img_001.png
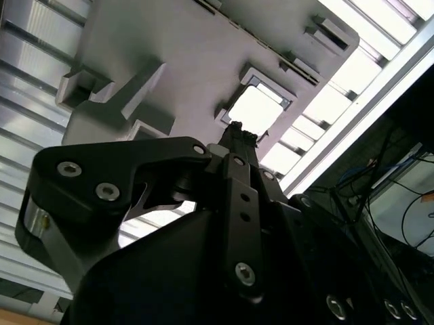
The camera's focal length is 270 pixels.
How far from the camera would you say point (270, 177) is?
128 millimeters.
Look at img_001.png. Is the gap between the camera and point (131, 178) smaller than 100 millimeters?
Yes.
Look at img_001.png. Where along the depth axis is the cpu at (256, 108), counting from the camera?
262 millimeters.
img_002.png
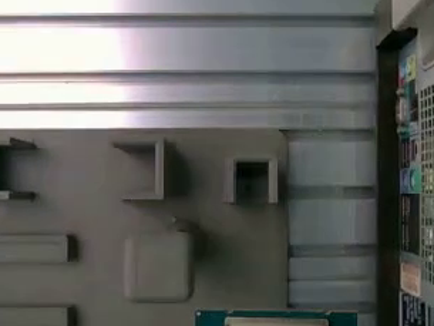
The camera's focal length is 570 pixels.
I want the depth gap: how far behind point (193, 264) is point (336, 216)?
143 millimeters.
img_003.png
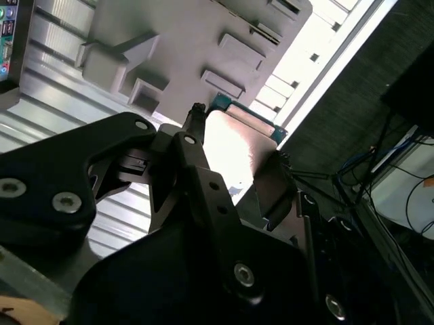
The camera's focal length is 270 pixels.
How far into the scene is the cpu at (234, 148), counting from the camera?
146 millimeters.
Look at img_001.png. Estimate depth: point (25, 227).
80 millimeters.
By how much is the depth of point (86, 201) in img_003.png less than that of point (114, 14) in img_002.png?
331 millimeters.
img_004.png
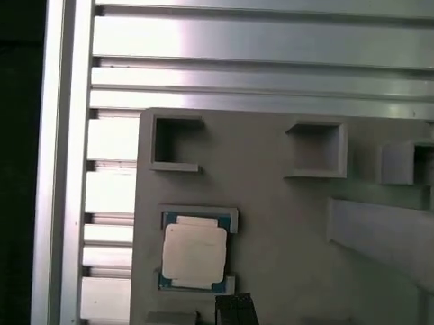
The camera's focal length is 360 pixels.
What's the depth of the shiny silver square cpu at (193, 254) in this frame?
246 millimeters.
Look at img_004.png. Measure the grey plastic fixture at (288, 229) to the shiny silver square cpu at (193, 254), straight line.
72 millimeters.
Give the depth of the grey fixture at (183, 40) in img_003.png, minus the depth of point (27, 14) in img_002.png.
-76 millimeters.
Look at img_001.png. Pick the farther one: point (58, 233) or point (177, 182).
Point (177, 182).
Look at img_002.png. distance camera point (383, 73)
373 millimeters.
